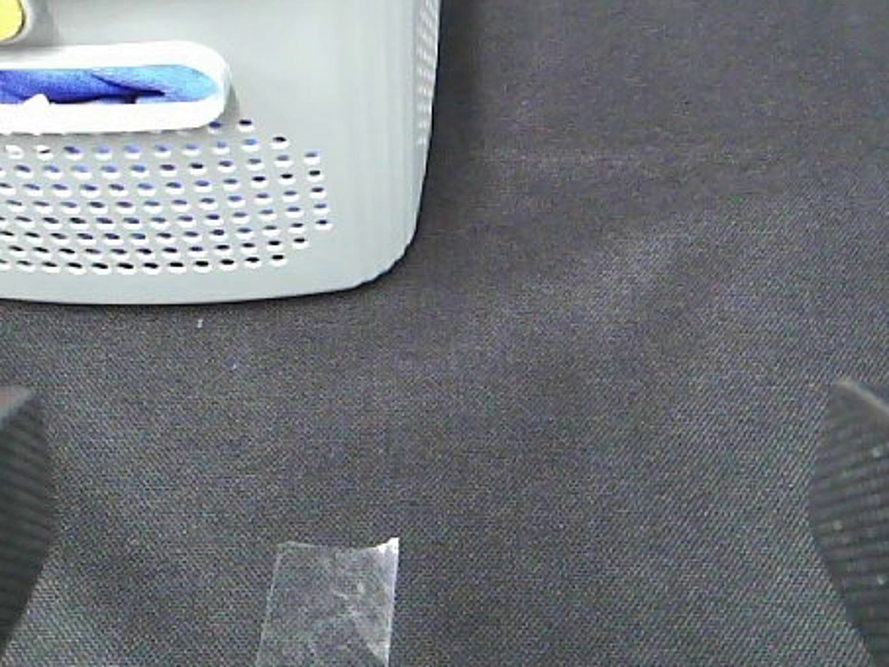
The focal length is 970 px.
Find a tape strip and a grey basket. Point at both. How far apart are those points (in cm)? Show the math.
Tape strip: pixel (334, 622), depth ≈ 34.1 cm
Grey basket: pixel (146, 193), depth ≈ 35.6 cm
Offset in the image plane ≈ 16.6 cm
Depth offset = 35.6 − 34.1 = 1.5 cm
Total distance = √(offset in the image plane² + depth offset²) = √(16.6² + 1.5²) = 16.7 cm
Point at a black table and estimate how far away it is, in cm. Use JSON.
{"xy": [752, 67], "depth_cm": 52.2}
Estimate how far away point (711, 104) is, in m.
0.50
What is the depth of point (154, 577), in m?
0.35
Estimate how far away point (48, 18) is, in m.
0.28
